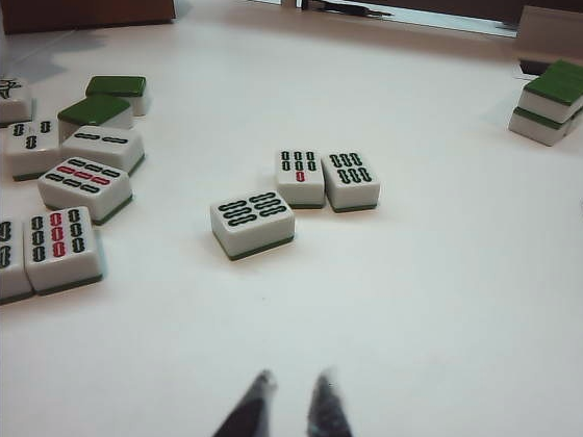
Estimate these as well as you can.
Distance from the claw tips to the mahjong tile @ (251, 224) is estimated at 7.9in.
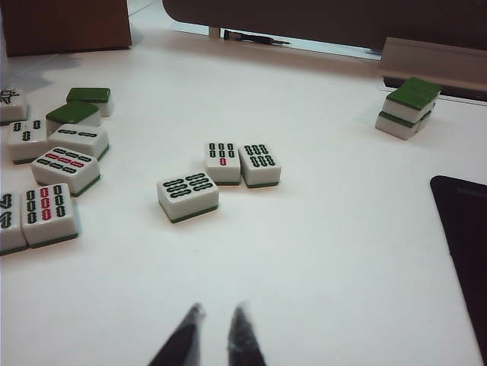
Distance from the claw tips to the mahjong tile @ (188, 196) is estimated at 7.9in.
